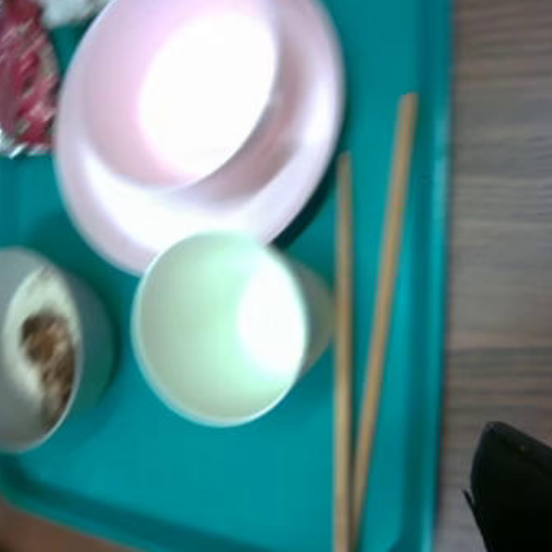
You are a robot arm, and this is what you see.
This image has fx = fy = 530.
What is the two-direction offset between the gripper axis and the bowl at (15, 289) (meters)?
It's 0.142 m to the left and 0.102 m down.

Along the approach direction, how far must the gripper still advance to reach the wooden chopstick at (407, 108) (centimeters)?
Roughly 19.2 cm ahead of the tips.

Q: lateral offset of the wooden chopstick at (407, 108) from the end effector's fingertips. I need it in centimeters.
Estimate: 9.0 cm to the right.

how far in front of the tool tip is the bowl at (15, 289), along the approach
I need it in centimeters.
Around 25.0 cm forward.

